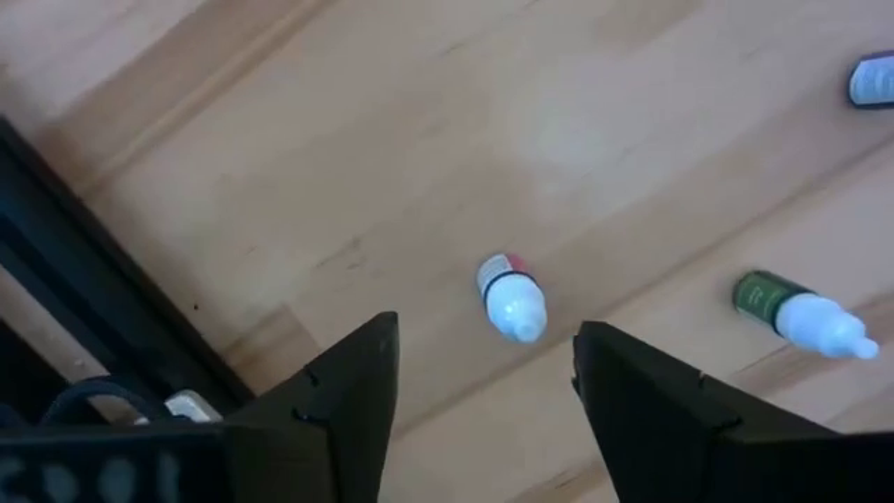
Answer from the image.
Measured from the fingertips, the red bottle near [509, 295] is 2.6 centimeters away.
